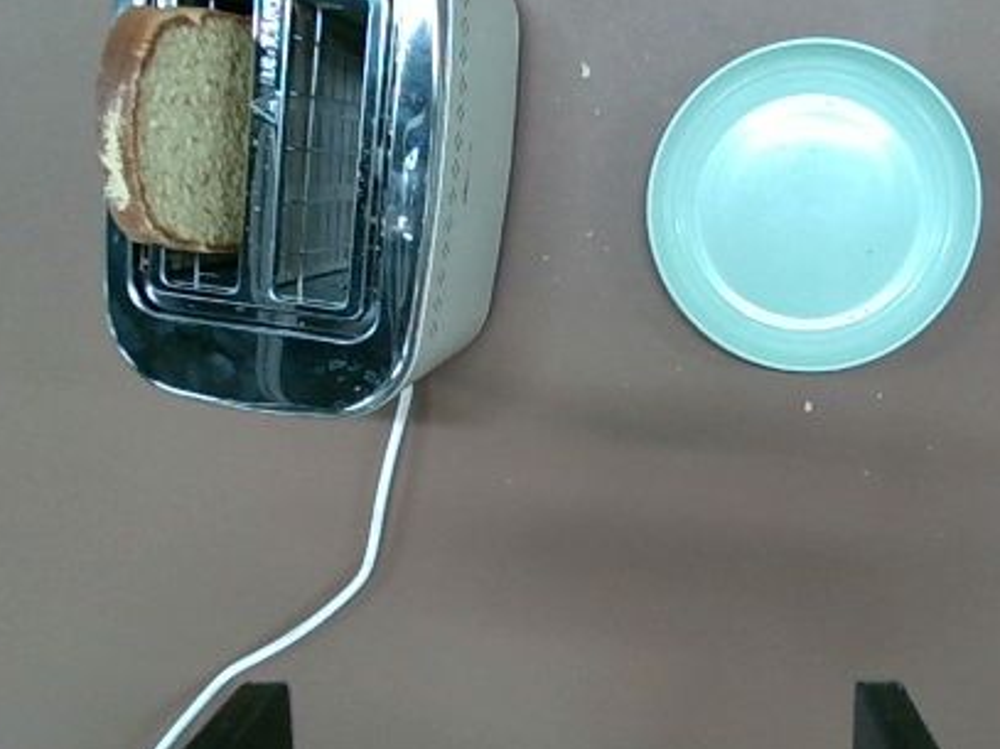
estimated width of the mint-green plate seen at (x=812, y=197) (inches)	7.8
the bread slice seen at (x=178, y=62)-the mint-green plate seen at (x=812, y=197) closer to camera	bread slice
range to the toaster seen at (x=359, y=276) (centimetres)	43.3
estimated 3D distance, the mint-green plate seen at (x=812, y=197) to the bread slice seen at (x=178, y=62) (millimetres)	354
